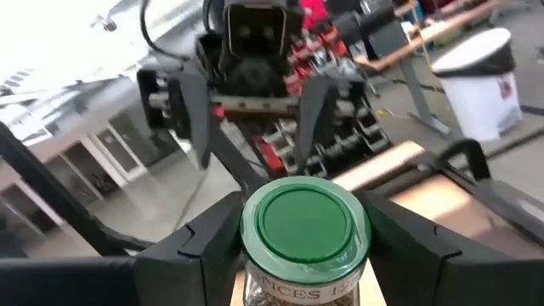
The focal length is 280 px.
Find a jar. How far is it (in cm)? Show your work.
Pixel: (304, 224)
Opposite edges: (242, 241), (369, 241)
Span in pixels = 369 - 242 = 127 px
Actual span ≈ 4.0 cm
Distance = focal length × actual span / span in pixels = 280 × 4.0 / 127 = 8.8 cm
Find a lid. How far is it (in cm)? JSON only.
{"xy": [486, 42], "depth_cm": 170.1}
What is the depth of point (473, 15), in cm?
180.1
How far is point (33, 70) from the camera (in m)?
3.363
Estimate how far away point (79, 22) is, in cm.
346.5
